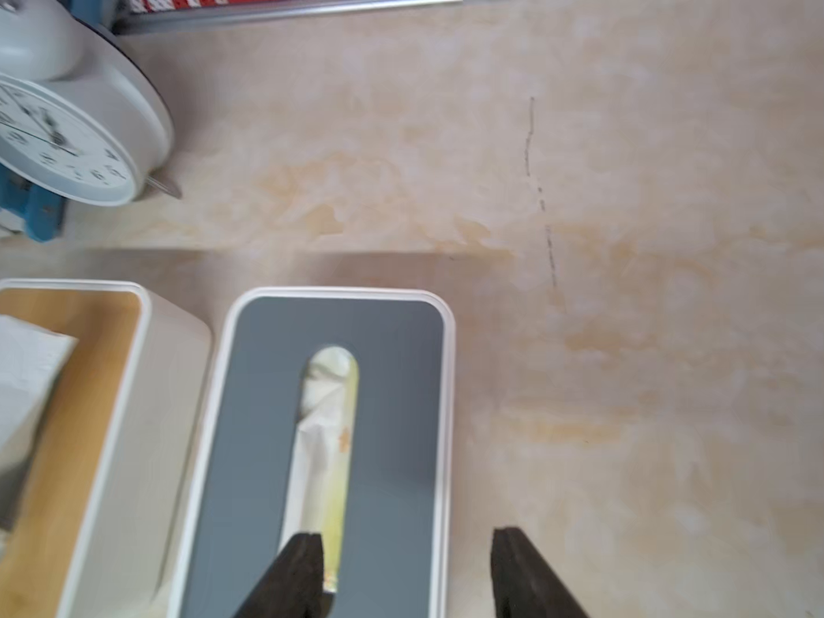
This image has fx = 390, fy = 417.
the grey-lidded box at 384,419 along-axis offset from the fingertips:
3 inches.
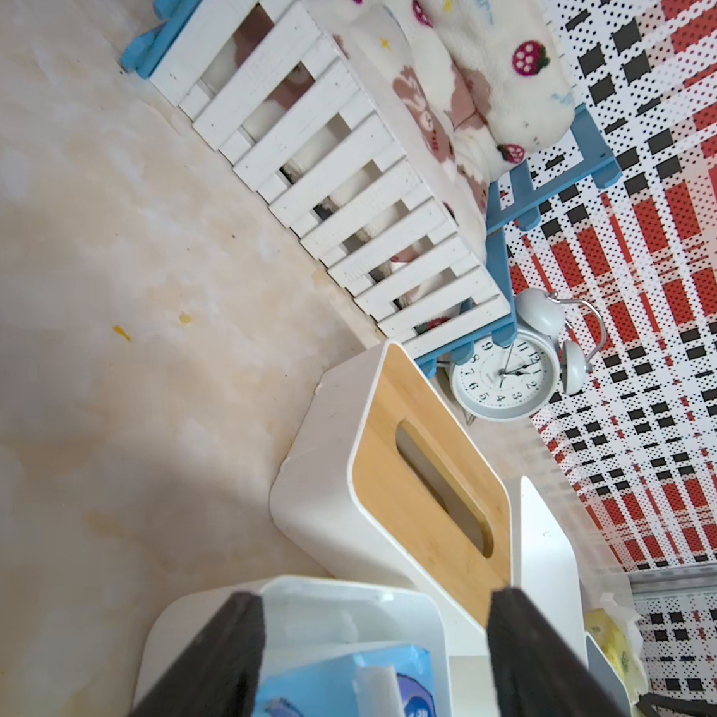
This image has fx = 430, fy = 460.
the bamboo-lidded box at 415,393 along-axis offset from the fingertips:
7 inches.
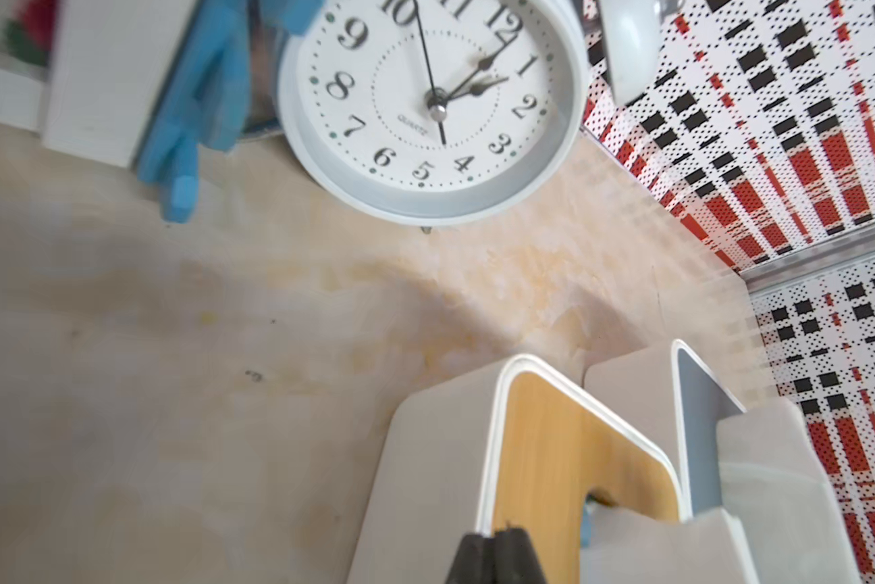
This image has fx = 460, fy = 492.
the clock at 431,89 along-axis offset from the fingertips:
4 inches.
